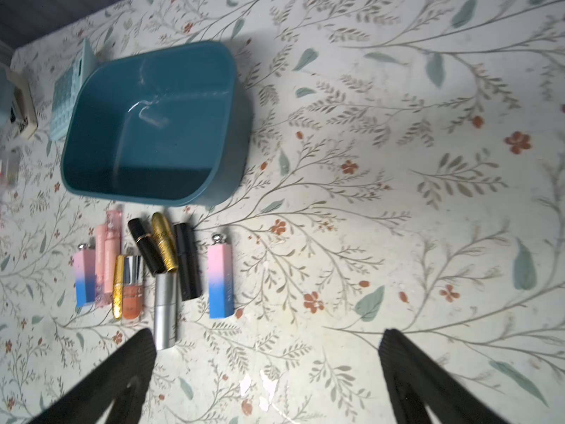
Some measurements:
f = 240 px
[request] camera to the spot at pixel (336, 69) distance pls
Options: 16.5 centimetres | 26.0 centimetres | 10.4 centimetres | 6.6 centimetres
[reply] 26.0 centimetres
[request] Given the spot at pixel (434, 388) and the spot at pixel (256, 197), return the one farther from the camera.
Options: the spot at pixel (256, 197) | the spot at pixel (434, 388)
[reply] the spot at pixel (256, 197)
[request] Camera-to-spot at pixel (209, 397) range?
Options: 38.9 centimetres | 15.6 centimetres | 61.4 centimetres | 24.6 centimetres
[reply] 24.6 centimetres
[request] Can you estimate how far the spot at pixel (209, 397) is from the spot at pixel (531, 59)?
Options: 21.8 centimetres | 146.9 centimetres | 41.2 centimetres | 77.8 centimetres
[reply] 41.2 centimetres
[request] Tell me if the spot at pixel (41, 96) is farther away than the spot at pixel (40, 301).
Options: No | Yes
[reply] Yes
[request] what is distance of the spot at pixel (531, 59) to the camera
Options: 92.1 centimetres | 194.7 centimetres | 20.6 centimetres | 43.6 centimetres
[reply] 20.6 centimetres
